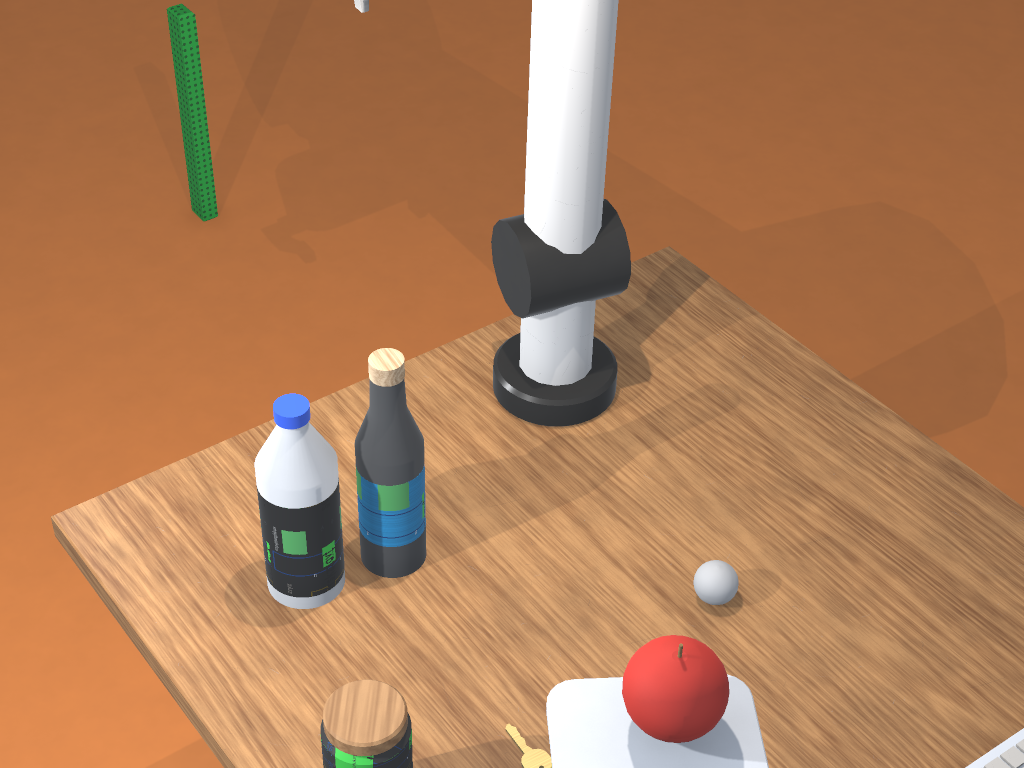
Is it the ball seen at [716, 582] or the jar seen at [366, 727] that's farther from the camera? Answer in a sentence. That's the ball.
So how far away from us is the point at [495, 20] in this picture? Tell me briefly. Roughly 3.65 meters.
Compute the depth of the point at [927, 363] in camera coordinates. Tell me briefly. Somewhere near 2.77 meters.
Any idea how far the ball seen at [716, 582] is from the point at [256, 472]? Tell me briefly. roughly 0.41 meters
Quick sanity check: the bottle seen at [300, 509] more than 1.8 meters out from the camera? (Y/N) N
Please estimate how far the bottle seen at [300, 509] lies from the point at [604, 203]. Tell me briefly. 0.43 meters or so.
